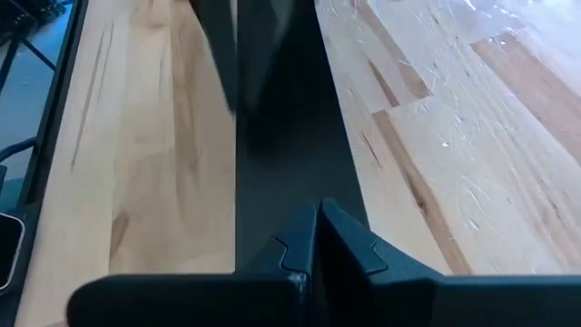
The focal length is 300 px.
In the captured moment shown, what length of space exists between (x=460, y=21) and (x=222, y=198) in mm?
209

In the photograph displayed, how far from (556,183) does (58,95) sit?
35.9 centimetres

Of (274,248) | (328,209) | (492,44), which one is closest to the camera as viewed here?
(274,248)

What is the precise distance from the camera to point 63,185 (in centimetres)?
20.5

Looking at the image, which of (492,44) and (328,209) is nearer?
(328,209)

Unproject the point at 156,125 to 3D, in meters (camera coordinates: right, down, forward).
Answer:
(-0.099, -0.028, 0.216)

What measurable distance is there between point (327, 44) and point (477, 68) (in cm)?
10.4

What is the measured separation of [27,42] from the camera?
0.984ft

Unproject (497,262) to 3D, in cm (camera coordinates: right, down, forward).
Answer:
(9.8, 4.7, 13.9)

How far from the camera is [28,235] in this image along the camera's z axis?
0.606 ft

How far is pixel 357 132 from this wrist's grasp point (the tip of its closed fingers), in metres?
0.090

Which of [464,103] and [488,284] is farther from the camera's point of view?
[464,103]

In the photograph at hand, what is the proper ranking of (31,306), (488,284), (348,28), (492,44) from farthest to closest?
1. (348,28)
2. (492,44)
3. (31,306)
4. (488,284)

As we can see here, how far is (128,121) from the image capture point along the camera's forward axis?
0.732ft

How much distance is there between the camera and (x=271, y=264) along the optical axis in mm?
61

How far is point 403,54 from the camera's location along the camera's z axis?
20.7 cm

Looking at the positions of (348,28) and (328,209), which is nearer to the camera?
(328,209)

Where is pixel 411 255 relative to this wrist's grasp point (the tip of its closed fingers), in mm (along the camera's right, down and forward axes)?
(50, 27, 37)

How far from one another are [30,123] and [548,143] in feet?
1.201

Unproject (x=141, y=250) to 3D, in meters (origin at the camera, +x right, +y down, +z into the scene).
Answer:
(-0.088, 0.051, 0.173)

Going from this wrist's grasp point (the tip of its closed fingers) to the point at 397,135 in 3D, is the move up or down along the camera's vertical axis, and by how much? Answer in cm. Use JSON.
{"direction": "up", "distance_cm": 3.6}

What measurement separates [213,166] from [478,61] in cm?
18.8

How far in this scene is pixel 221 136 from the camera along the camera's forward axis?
20.1 centimetres

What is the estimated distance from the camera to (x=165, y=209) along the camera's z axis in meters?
0.183

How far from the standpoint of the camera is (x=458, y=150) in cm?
16.7

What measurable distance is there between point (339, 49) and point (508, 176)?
138 mm

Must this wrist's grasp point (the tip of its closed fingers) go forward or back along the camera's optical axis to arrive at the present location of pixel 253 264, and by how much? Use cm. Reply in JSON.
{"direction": "back", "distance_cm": 4.7}
